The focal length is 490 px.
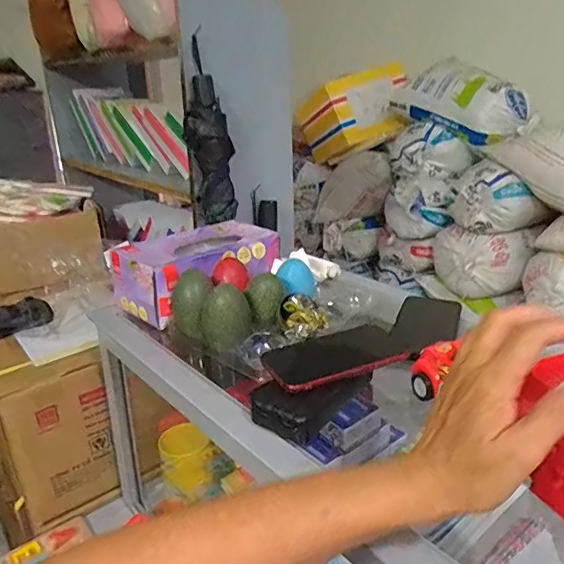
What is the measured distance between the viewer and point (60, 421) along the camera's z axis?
30.88 inches

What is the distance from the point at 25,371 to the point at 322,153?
2.05 metres

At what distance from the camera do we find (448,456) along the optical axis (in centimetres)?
29.3

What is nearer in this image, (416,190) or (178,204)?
(178,204)

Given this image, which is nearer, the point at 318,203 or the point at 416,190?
the point at 416,190

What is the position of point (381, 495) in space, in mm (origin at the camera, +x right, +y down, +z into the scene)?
(59, 127, 294)

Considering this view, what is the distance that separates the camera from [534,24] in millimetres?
2114

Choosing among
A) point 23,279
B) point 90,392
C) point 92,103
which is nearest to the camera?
point 90,392

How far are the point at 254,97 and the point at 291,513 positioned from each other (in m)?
0.71

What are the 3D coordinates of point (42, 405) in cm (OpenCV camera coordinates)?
(-36.5, 18.7, 75.2)

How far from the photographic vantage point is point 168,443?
808 mm

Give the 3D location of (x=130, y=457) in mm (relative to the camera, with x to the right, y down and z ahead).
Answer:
(-262, 304, 856)

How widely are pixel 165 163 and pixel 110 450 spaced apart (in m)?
0.60

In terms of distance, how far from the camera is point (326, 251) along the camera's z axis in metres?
2.60

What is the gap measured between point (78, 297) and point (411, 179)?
63.75 inches

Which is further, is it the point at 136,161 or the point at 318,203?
the point at 318,203

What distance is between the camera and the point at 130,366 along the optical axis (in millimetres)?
758

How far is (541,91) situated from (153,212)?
6.158 feet

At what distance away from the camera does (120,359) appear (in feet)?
2.43

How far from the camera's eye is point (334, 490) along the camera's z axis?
29.6 cm

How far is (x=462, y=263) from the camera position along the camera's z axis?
2014mm

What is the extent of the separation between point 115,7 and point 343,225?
1.57 meters

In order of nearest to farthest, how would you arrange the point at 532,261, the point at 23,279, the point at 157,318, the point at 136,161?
the point at 157,318
the point at 23,279
the point at 136,161
the point at 532,261
